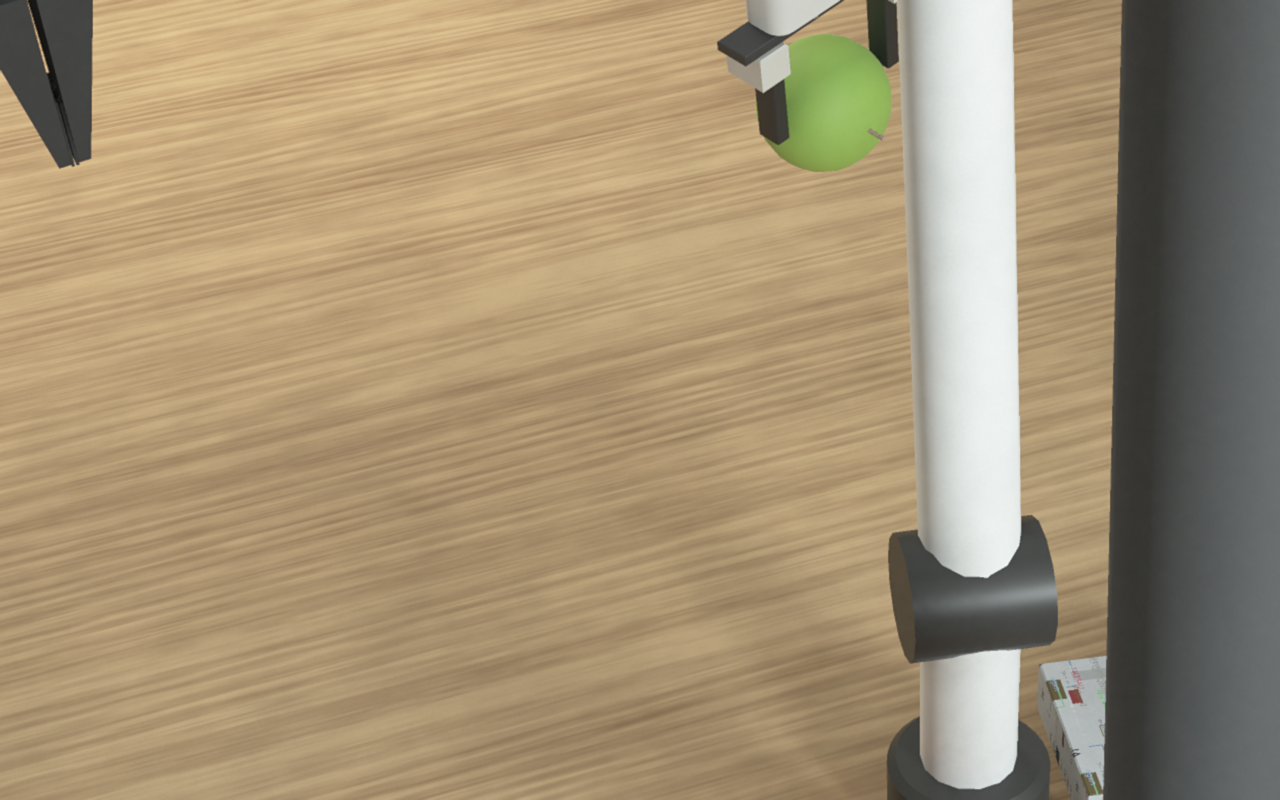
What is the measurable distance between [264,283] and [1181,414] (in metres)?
0.934

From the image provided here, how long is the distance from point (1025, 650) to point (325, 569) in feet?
1.206

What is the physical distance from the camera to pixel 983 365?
877 millimetres

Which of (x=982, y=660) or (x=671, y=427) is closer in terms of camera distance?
(x=982, y=660)

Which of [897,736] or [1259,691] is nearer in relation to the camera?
[1259,691]

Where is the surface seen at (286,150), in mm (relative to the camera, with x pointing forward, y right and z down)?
(1580, -247, -174)

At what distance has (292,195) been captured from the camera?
152.7cm

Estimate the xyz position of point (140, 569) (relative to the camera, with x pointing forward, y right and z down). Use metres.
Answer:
(1.207, -0.267, 0.090)

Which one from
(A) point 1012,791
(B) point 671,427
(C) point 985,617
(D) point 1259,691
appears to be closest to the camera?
(D) point 1259,691

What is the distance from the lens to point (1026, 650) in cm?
110.5

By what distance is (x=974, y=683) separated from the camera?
0.948 m

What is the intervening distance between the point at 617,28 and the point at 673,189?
25.0 centimetres

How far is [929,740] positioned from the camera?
38.66 inches

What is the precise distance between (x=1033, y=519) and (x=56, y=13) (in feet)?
1.456

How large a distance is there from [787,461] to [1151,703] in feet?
1.974

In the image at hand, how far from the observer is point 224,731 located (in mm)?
1099

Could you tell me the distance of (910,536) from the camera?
93.5cm

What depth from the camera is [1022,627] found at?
3.032 ft

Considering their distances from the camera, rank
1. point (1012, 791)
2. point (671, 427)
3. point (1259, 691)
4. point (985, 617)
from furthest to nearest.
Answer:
point (671, 427), point (1012, 791), point (985, 617), point (1259, 691)

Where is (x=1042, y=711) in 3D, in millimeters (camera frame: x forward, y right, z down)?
(1061, 189, 146)

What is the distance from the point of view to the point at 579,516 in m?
1.218

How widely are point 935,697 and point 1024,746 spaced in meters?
0.065
